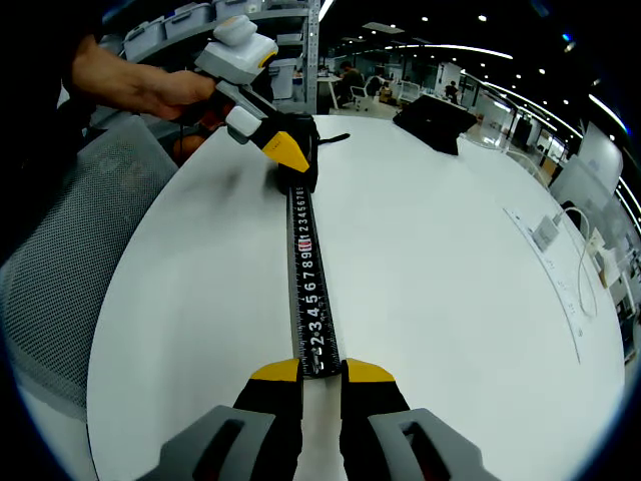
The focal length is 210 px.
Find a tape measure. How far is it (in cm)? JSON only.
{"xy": [316, 353], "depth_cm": 11.4}
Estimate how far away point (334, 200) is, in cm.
24.1
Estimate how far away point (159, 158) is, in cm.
27.6
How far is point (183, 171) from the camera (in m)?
0.301
